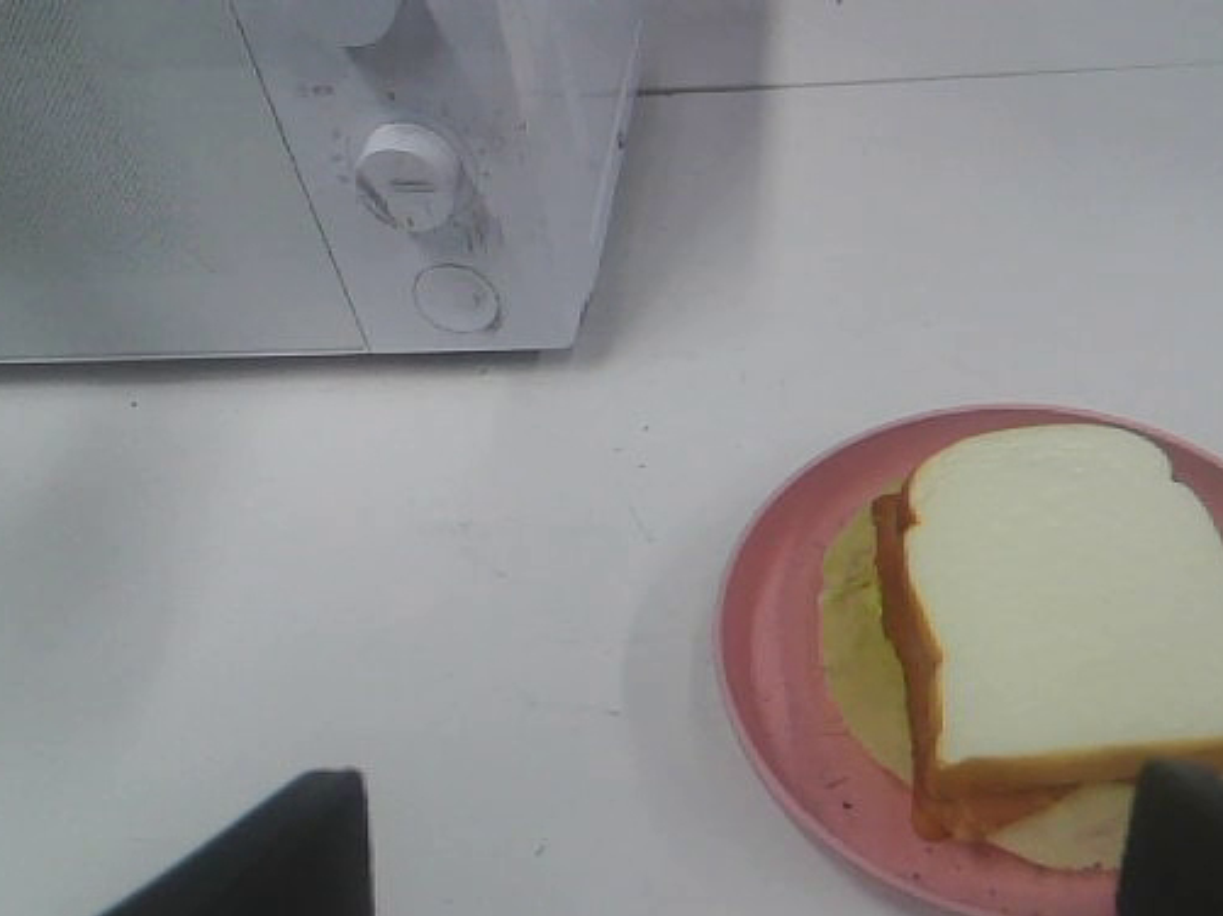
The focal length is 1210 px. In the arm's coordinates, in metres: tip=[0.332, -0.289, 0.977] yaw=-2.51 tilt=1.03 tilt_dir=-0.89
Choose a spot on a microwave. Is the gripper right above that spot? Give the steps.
Microwave: at (205, 176)
Where the gripper would land: below the image
Gap right in the image ≈ -0.216 m
Gap up in the image ≈ 0.354 m
Image right, in the arm's axes = (cos(yaw), sin(yaw)) = (cos(-2.51), sin(-2.51)) = (-0.807, -0.590)
Image up, in the arm's axes = (-sin(yaw), cos(yaw)) = (0.590, -0.807)
Move = gap right × image right + gap up × image up = -0.216 × (-0.807, -0.590) + 0.354 × (0.590, -0.807) = (0.383, -0.158) m
Target = tip + move = (0.332, -0.289) + (0.383, -0.158) = (0.715, -0.447) m
Distance to move = √(0.383² + (-0.158)²) = 0.414 m
Lined up (within 0.02 m)? 0.414 ≥ 0.02, so no
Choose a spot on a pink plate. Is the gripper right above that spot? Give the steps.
Pink plate: at (829, 785)
Where the gripper would land: below the image
Gap right in the image ≈ 0.013 m
Gap up in the image ≈ 0.129 m
Image right, in the arm's axes = (cos(yaw), sin(yaw)) = (cos(-2.51), sin(-2.51)) = (-0.807, -0.590)
Image up, in the arm's axes = (-sin(yaw), cos(yaw)) = (0.590, -0.807)
Move = gap right × image right + gap up × image up = 0.013 × (-0.807, -0.590) + 0.129 × (0.590, -0.807) = (0.066, -0.112) m
Target = tip + move = (0.332, -0.289) + (0.066, -0.112) = (0.398, -0.401) m
Distance to move = √(0.066² + (-0.112)²) = 0.130 m
Lined up (within 0.02 m)? 0.130 ≥ 0.02, so no
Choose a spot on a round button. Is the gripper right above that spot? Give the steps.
Round button: at (456, 298)
Where the gripper would land: below the image
Gap right in the image ≈ -0.131 m
Gap up in the image ≈ 0.344 m
Image right, in the arm's axes = (cos(yaw), sin(yaw)) = (cos(-2.51), sin(-2.51)) = (-0.807, -0.590)
Image up, in the arm's axes = (-sin(yaw), cos(yaw)) = (0.590, -0.807)
Move = gap right × image right + gap up × image up = -0.131 × (-0.807, -0.590) + 0.344 × (0.590, -0.807) = (0.309, -0.200) m
Target = tip + move = (0.332, -0.289) + (0.309, -0.200) = (0.641, -0.489) m
Distance to move = √(0.309² + (-0.200)²) = 0.368 m
Lined up (within 0.02 m)? 0.368 ≥ 0.02, so no
